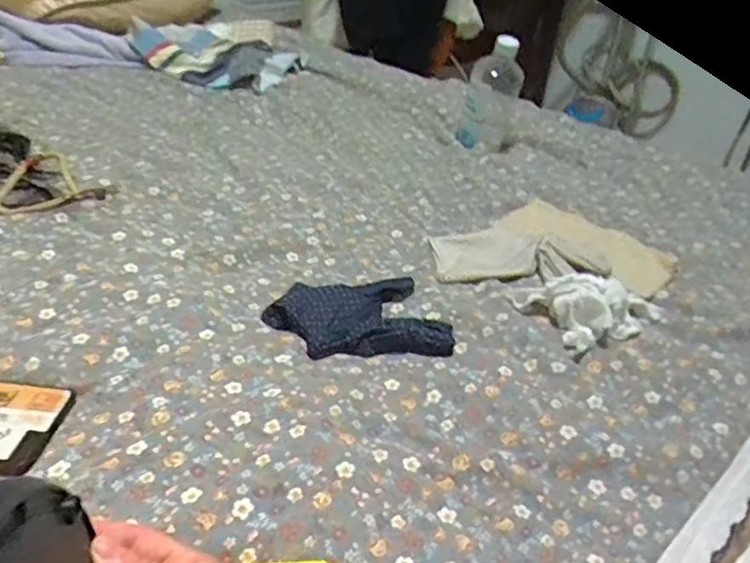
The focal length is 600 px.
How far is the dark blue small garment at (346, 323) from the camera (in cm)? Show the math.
Endpoints: (268, 326), (445, 322)
Actual size ≈ 16.1 cm
Size in the image = √((445 − 268)² + (326 − 322)²) = 177 px
Distance = focal length × actual size / size in the image = 600 × 16.1 / 177 = 54.6 cm
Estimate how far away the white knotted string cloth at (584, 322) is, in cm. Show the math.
Endpoints: (507, 295), (660, 317)
Actual size ≈ 14.5 cm
Size in the image = √((660 − 507)² + (317 − 295)²) = 155 px
Distance = focal length × actual size / size in the image = 600 × 14.5 / 155 = 56.1 cm
